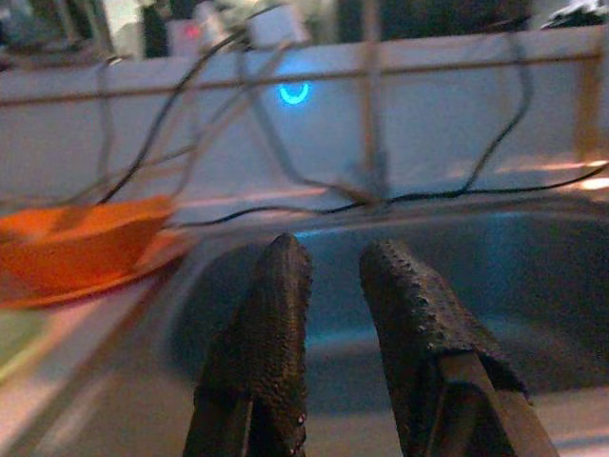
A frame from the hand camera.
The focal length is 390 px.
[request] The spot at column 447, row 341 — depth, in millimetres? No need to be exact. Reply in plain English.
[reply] 62 mm or so.
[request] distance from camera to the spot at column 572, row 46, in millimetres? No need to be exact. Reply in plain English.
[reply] I'd say 522 mm.
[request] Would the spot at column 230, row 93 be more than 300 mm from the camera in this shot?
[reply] yes
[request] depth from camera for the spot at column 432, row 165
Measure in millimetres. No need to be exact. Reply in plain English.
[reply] 584 mm.
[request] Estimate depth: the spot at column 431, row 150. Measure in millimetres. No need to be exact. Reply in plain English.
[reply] It's about 575 mm away.
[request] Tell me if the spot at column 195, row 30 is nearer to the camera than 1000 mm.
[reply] yes
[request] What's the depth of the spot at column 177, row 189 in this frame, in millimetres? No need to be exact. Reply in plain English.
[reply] It's 551 mm away.
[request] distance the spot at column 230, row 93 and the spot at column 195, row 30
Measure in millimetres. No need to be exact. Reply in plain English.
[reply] 119 mm or so.
